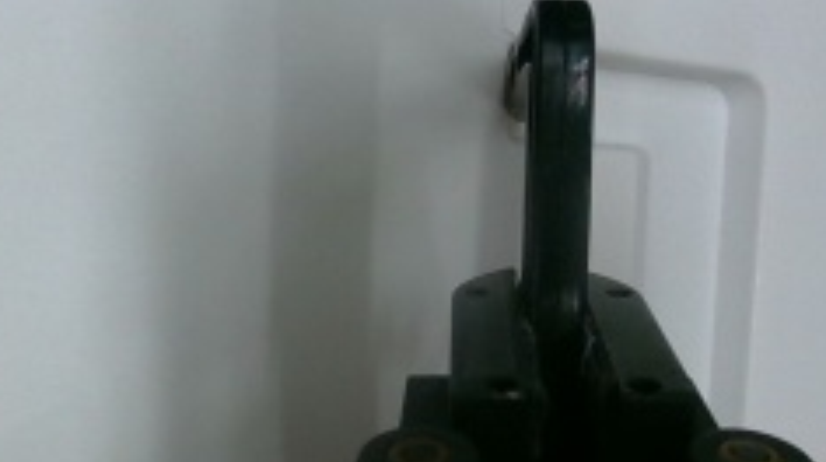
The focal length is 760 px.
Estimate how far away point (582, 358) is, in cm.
9.1
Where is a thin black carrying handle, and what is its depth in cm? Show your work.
Location: (554, 40)
Endpoints: (549, 1), (549, 344)
Size in the image = 344 − 1 = 343 px
Physical size ≈ 4.0 cm
Depth = focal length × physical size ÷ size in the image = 760 × 4.0 ÷ 343 = 8.9 cm
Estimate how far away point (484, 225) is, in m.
0.183
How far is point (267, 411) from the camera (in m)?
0.169
